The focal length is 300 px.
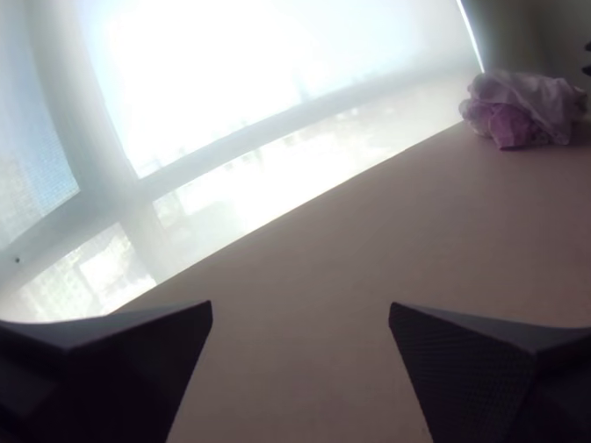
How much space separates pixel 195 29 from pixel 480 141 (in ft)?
2.314

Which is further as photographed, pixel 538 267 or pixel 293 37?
pixel 293 37

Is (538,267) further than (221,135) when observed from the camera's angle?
No

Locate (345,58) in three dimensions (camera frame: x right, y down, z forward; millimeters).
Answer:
(142, -473, 778)

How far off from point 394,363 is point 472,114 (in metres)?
0.567

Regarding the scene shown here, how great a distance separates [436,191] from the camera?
411 millimetres

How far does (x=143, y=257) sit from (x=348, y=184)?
49.0 centimetres

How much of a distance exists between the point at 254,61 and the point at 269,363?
696 millimetres

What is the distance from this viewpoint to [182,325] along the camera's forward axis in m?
0.083

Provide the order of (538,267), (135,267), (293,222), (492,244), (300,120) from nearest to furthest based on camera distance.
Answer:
(538,267) < (492,244) < (293,222) < (135,267) < (300,120)

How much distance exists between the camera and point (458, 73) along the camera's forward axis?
92.9cm

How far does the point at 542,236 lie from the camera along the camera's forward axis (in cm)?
23.7

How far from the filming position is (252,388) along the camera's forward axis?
0.729ft

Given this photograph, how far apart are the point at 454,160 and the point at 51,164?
2.797 ft

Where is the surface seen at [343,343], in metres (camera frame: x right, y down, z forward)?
(0.040, 0.101, 0.235)

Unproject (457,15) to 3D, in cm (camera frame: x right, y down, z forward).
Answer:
(62.3, -81.5, 85.4)

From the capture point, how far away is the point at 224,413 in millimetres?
204

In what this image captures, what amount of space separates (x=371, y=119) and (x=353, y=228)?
56.0cm

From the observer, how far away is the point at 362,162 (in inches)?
33.36

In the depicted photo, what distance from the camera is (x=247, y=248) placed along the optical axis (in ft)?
1.546

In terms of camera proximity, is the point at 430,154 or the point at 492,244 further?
the point at 430,154

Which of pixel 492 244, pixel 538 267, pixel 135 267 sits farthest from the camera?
pixel 135 267

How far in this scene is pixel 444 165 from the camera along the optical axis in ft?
1.610
